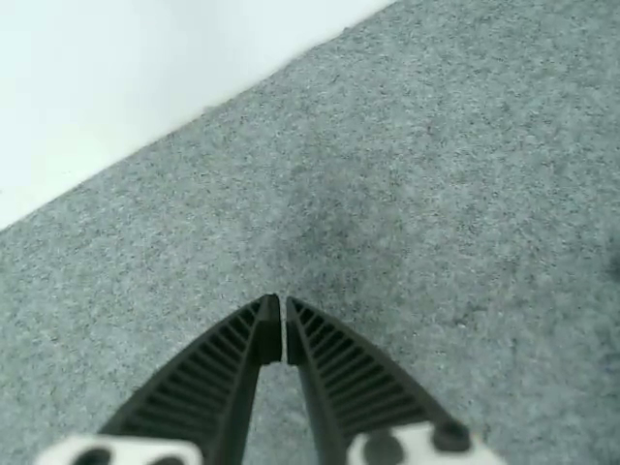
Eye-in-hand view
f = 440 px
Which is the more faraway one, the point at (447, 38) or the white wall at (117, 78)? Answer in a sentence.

It's the point at (447, 38).

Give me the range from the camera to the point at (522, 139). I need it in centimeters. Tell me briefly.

About 32.7 centimeters from the camera.

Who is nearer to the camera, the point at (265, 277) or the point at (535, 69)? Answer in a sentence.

The point at (265, 277) is closer to the camera.

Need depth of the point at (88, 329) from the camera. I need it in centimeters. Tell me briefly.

29.5 centimeters or so.

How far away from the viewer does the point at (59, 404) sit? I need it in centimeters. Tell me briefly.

Around 27.6 centimeters.

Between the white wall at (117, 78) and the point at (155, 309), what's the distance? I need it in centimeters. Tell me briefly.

approx 16.9 centimeters

